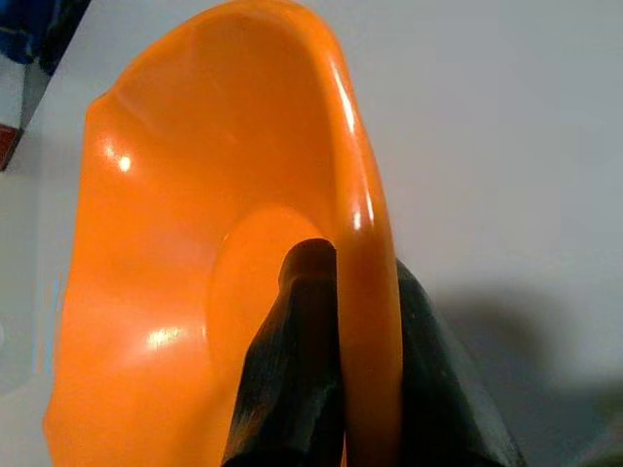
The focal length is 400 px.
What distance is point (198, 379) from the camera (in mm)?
179

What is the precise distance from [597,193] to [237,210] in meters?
0.124

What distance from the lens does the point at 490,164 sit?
0.374 ft

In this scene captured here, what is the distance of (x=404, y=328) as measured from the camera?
0.063m

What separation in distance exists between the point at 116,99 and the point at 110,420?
5.59 inches

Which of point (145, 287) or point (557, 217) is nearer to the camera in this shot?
point (557, 217)

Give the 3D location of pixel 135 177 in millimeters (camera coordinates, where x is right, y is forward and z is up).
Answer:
(-79, 177, 23)

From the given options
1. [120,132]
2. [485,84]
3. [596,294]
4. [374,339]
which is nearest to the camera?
[374,339]

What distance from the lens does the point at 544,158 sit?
10.4cm

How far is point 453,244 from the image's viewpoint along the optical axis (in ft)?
0.389

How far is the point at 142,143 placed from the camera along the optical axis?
17.0cm

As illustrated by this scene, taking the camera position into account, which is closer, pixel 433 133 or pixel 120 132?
pixel 433 133

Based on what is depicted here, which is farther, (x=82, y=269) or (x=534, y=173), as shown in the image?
(x=82, y=269)

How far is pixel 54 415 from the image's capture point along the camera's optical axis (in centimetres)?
18.1

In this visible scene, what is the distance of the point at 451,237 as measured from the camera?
0.119 metres

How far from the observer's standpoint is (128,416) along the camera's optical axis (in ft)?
0.590

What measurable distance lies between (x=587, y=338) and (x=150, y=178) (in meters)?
0.168

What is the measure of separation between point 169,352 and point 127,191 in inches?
3.05

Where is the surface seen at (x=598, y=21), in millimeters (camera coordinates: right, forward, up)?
(74, 101, 53)

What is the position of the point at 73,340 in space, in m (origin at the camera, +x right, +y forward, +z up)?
(-0.112, 0.185, -0.052)

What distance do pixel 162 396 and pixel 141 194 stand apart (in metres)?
0.093

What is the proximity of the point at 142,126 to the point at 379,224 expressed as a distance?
14.1cm

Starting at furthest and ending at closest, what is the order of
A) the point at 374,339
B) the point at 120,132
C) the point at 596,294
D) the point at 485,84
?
1. the point at 120,132
2. the point at 485,84
3. the point at 596,294
4. the point at 374,339
